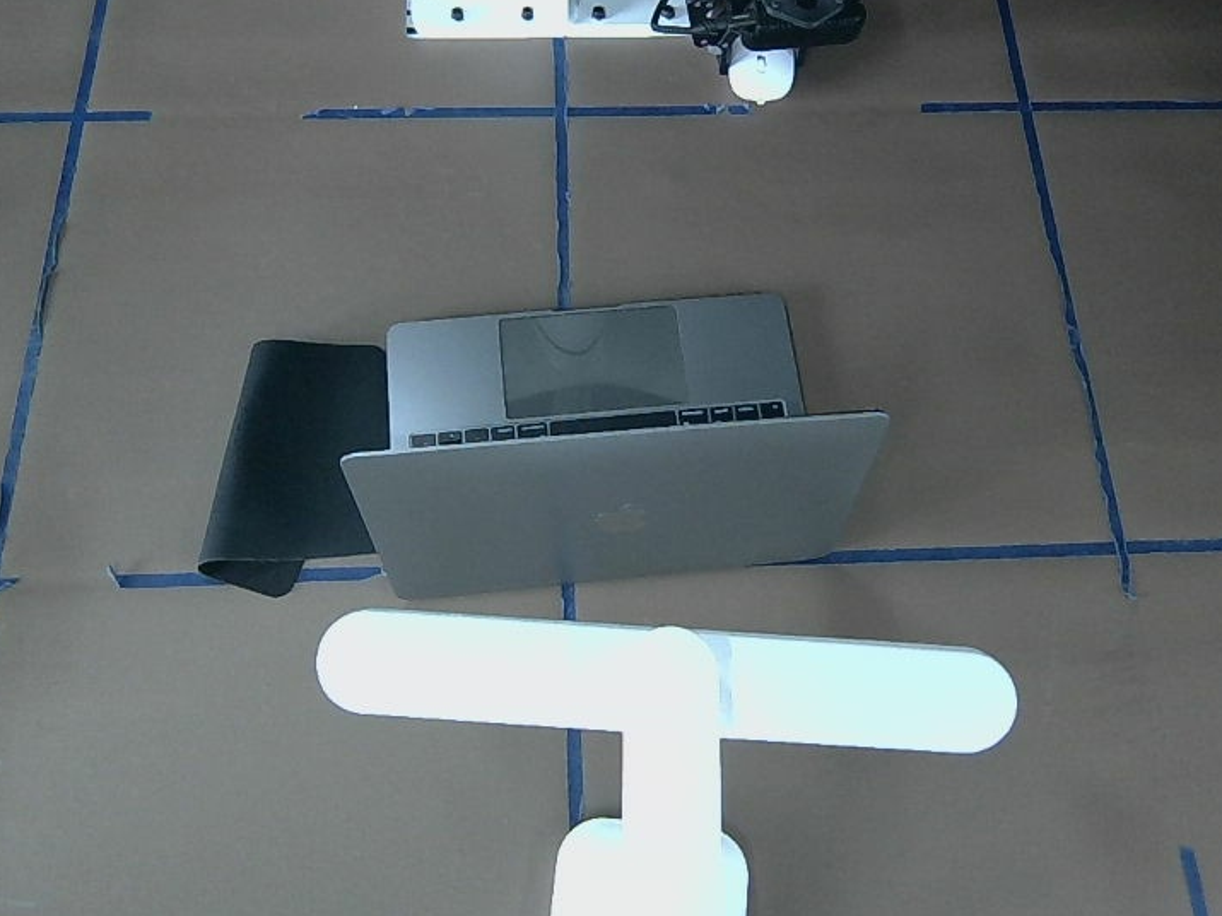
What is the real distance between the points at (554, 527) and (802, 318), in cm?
30.2
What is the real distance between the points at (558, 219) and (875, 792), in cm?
50.0
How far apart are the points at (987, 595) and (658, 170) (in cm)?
42.7
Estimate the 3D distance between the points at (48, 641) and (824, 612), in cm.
53.2
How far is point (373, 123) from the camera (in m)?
0.982
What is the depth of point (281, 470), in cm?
84.3
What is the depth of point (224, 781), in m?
0.766
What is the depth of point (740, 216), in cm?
96.4
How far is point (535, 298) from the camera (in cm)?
92.2
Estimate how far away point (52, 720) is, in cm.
77.8
